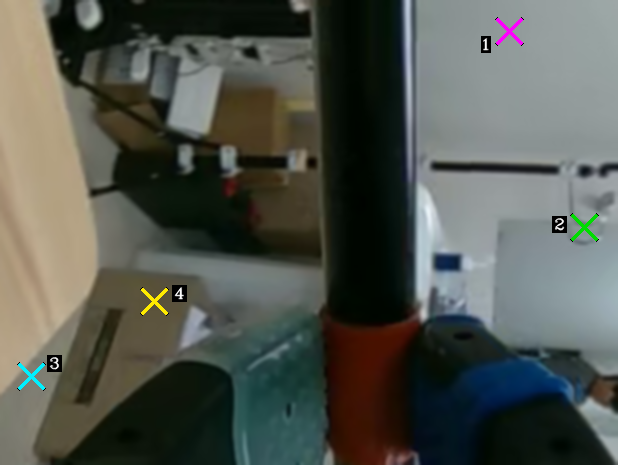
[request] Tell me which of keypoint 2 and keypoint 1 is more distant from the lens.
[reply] keypoint 2
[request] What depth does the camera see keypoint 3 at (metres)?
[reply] 1.86 m
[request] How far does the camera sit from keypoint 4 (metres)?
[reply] 2.05 m
